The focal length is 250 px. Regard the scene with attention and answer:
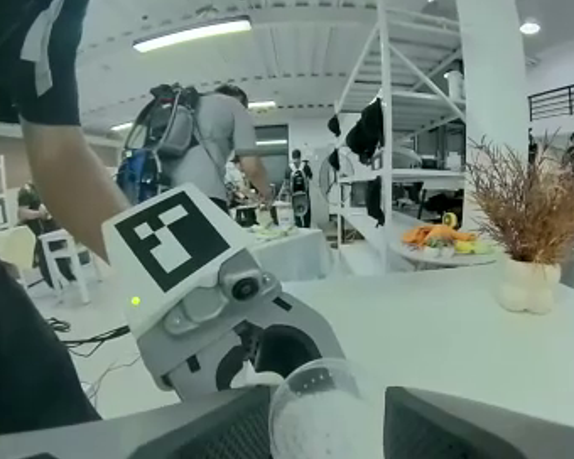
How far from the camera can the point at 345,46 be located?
316.3 cm

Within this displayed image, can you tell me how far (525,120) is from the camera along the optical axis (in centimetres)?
88.5

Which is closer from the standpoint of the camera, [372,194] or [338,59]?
[372,194]

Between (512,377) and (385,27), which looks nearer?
(512,377)

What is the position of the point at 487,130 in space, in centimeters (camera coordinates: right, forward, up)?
(94.8, 99.9, 51.9)

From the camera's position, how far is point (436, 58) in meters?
1.505

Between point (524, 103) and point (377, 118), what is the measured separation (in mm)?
758

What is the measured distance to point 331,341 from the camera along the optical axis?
17.2 cm

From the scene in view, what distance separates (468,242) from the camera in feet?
2.993

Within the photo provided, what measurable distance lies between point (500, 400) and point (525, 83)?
1.460 m

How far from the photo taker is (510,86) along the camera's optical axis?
0.884 meters

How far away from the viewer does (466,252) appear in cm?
87.7

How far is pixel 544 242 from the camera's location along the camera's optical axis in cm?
24.8

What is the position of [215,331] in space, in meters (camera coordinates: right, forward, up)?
(-0.047, 0.153, -0.063)

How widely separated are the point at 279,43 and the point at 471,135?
314.5 centimetres

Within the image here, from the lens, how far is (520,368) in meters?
0.190

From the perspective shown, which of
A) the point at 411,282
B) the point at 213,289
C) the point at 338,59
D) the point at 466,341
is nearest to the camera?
the point at 213,289

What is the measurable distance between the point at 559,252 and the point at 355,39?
12.264 ft

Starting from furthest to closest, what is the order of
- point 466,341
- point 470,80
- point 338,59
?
1. point 338,59
2. point 470,80
3. point 466,341

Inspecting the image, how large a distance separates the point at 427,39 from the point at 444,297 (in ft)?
5.613

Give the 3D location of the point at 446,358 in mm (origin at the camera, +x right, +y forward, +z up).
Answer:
(187, 242, -152)

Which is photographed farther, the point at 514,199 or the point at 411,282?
the point at 411,282

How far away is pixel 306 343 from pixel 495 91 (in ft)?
4.758
